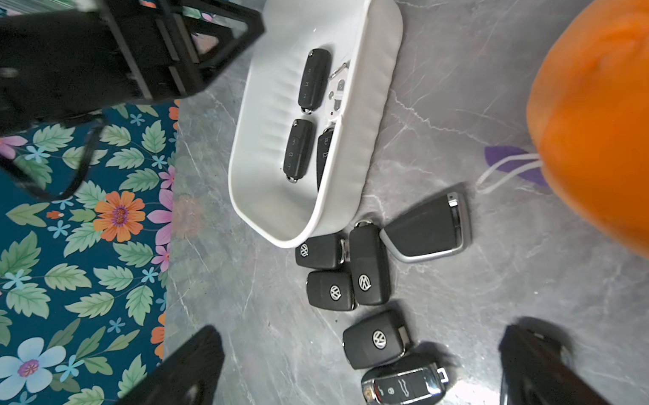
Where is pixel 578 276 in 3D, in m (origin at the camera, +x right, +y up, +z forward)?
(0.148, -0.041, 0.157)

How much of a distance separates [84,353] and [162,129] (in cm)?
47.0

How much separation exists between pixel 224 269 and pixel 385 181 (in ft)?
1.05

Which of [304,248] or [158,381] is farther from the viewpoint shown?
[304,248]

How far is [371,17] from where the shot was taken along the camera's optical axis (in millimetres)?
196

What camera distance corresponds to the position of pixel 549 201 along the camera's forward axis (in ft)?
0.55

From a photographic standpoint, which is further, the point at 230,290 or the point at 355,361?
the point at 230,290

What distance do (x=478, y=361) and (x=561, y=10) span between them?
225 mm

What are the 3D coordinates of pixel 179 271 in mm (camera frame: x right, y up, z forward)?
(-280, -124, 603)

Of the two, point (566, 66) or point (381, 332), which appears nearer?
point (566, 66)

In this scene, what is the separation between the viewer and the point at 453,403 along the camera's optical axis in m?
0.21

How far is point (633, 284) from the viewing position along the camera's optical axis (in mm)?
140

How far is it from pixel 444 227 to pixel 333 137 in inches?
4.01

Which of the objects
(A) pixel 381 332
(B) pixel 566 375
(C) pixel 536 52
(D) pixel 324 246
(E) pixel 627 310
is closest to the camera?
(B) pixel 566 375

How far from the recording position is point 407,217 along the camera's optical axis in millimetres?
227

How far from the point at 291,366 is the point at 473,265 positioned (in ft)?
0.77

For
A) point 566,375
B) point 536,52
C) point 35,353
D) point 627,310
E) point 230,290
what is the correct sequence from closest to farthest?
point 566,375 → point 627,310 → point 536,52 → point 230,290 → point 35,353

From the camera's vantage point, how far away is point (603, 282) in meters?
0.15

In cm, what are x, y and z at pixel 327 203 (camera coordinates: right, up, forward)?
(0.4, 0.0, 22.9)

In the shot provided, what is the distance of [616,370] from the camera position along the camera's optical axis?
14.5cm

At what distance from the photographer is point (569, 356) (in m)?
0.16

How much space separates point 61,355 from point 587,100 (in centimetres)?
85.4

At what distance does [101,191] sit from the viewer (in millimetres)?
668
